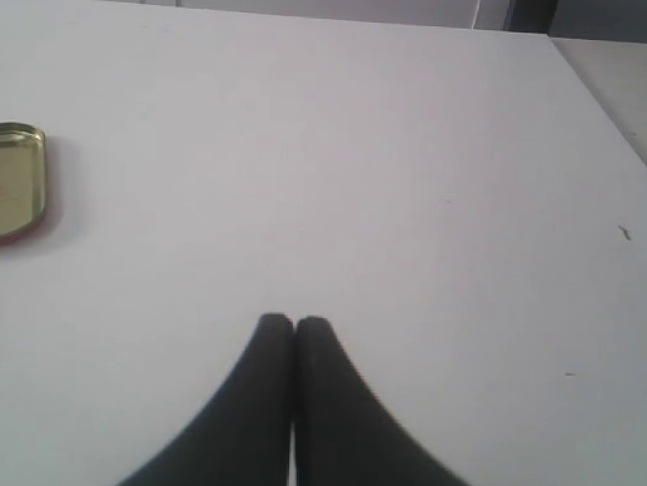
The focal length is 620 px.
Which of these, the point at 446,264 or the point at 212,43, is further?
the point at 212,43

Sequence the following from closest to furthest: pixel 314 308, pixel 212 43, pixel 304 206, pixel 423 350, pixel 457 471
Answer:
1. pixel 314 308
2. pixel 457 471
3. pixel 423 350
4. pixel 304 206
5. pixel 212 43

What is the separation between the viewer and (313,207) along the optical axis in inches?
16.33

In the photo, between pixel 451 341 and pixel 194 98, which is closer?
pixel 451 341

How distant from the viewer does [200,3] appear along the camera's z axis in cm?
79.9

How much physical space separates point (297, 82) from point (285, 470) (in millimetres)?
516

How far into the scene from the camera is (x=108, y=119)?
484 mm

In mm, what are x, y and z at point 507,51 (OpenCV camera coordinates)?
(188, -196, 630)

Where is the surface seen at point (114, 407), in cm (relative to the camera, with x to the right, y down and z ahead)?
(-9.7, 7.6, 29.2)

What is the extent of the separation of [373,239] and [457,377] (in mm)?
107

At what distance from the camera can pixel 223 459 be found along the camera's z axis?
0.236 feet

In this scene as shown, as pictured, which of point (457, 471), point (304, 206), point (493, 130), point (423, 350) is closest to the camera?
point (457, 471)

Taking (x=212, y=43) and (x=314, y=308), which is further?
(x=212, y=43)

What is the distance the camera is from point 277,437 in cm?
7.9

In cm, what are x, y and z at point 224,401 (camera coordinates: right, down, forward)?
(-1.4, 2.2, 8.6)

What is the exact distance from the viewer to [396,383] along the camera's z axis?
313mm

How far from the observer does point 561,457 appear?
11.41 inches

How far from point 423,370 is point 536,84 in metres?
0.363

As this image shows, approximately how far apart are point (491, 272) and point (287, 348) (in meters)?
0.300

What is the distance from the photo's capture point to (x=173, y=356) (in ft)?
1.037

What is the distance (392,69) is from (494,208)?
217mm

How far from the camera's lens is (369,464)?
0.220 feet

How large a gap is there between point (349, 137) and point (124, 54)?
9.86 inches
